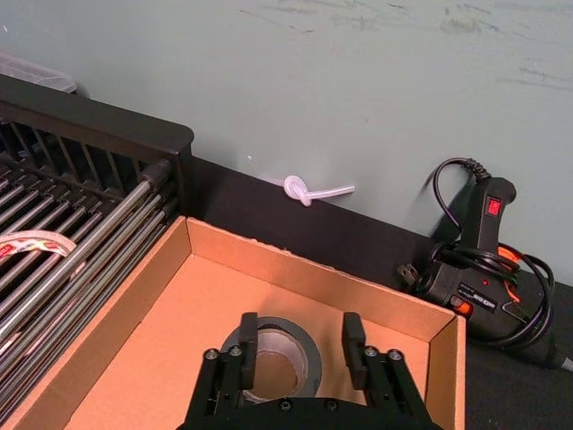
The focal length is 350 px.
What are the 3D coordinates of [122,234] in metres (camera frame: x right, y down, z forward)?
(-0.099, 0.008, 0.209)

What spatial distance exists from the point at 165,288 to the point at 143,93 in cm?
20.5

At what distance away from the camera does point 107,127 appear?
0.790 feet

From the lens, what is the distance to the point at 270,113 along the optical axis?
1.000ft

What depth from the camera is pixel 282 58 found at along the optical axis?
0.876 feet

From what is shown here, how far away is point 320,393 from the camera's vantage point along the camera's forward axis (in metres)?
0.21

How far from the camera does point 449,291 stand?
0.23 m

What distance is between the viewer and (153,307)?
24.5 centimetres

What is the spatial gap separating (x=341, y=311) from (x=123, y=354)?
0.15 m

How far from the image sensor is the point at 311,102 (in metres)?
0.28

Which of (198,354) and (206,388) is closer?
(206,388)

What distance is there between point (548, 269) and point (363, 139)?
159mm

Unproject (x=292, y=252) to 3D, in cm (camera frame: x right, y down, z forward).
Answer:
(0.3, 2.6, 28.9)

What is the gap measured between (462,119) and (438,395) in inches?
7.08

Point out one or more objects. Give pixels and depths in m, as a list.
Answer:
- silver tape [276, 348]: 0.224 m

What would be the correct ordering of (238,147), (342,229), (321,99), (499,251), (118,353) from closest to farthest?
(118,353) → (499,251) → (321,99) → (342,229) → (238,147)

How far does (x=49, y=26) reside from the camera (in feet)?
1.11

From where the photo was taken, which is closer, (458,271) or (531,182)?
(458,271)
